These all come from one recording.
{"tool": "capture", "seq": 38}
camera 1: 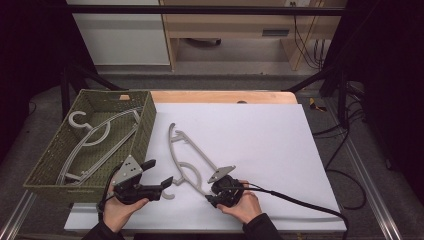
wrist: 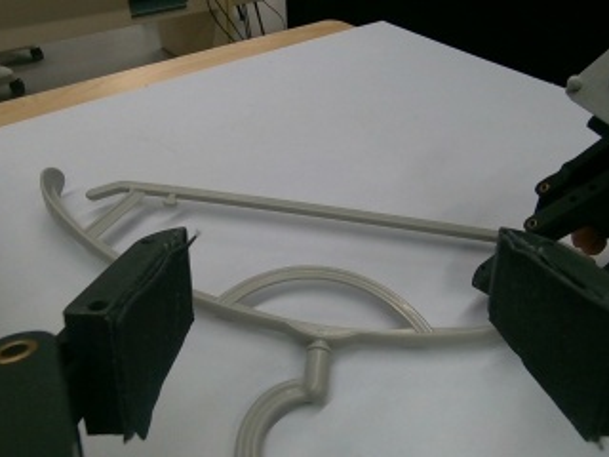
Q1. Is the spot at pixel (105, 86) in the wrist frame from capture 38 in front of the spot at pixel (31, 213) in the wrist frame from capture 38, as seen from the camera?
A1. no

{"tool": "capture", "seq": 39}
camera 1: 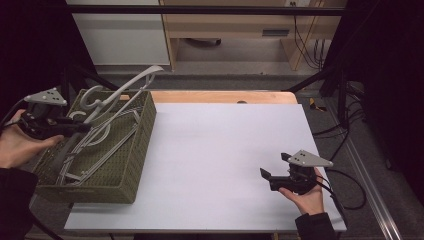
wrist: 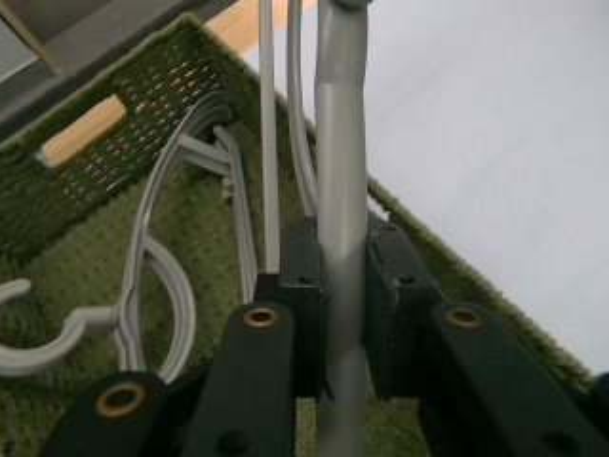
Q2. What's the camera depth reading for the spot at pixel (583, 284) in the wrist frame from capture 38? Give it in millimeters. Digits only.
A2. 74

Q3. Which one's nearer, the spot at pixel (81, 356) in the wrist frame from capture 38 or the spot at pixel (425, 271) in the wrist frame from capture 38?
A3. spot at pixel (81, 356) in the wrist frame from capture 38

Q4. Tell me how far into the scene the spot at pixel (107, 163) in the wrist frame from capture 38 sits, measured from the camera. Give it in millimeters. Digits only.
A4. 335

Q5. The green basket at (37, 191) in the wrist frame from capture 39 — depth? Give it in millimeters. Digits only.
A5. 342

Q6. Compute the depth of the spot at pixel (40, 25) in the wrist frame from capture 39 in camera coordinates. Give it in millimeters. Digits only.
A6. 1409

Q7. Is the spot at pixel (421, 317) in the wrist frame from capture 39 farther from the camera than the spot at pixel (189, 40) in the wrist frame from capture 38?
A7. no

